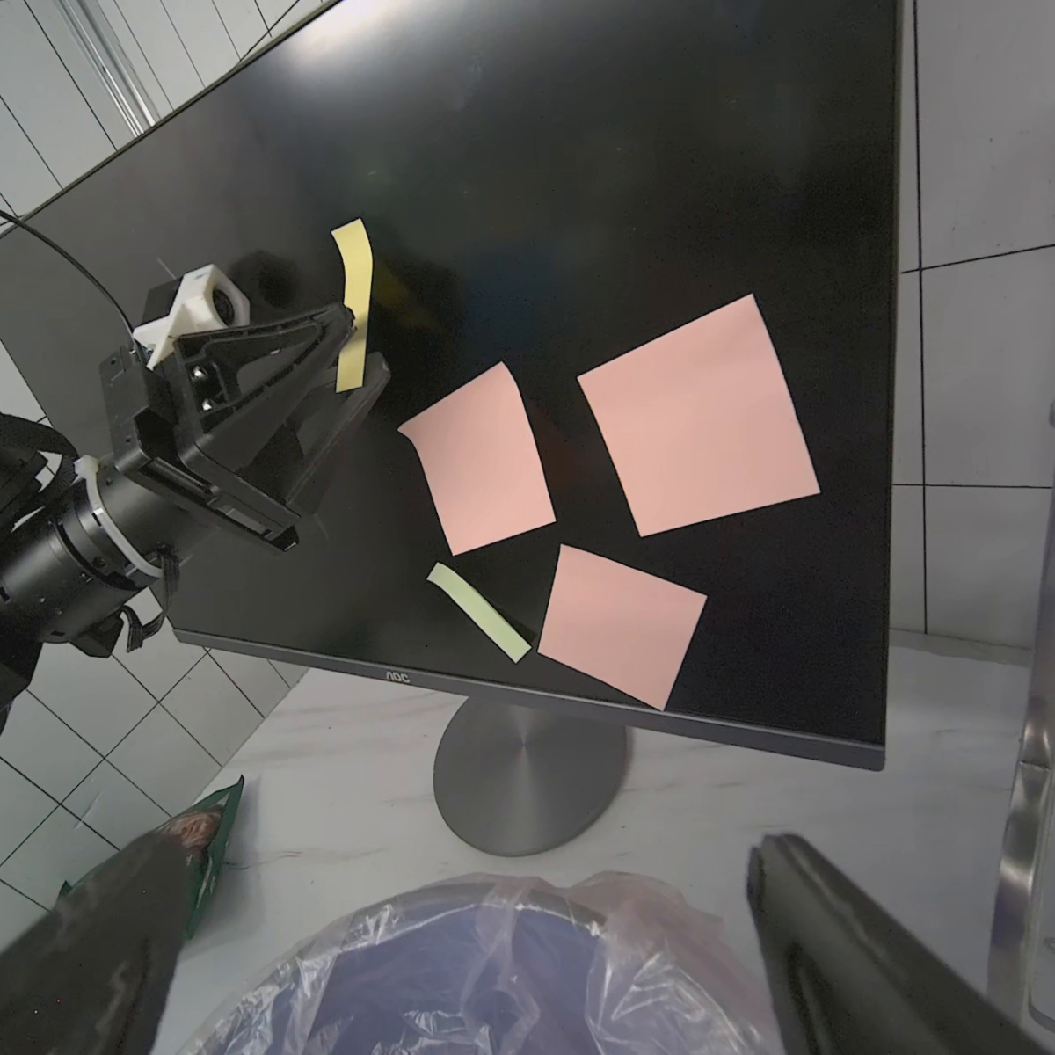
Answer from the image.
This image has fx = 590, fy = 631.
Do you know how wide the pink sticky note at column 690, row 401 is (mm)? 77 millimetres
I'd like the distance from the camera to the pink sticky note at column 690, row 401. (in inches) 9.9 inches
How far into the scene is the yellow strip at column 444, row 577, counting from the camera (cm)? 37.8 centimetres
